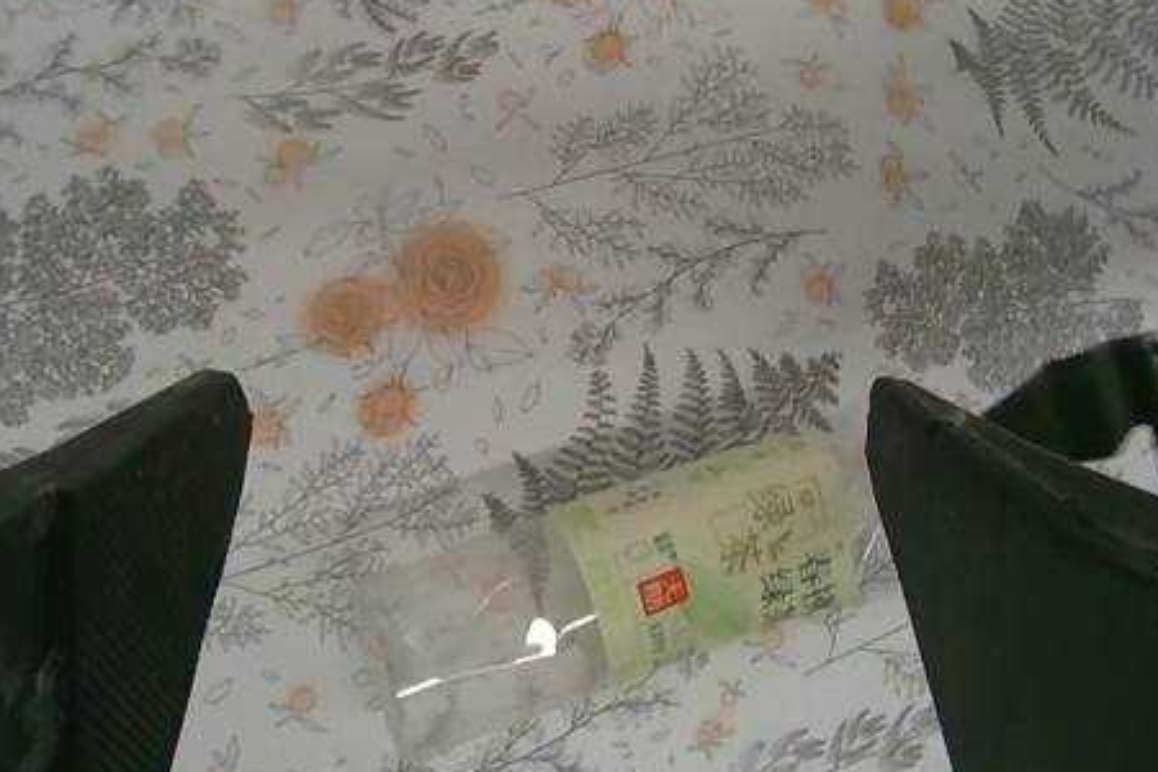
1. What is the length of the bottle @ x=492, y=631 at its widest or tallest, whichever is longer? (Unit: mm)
I'd say 171 mm.
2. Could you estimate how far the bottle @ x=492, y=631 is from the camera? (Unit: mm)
That's 327 mm.
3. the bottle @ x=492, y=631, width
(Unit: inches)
I'd estimate 2.4 in.
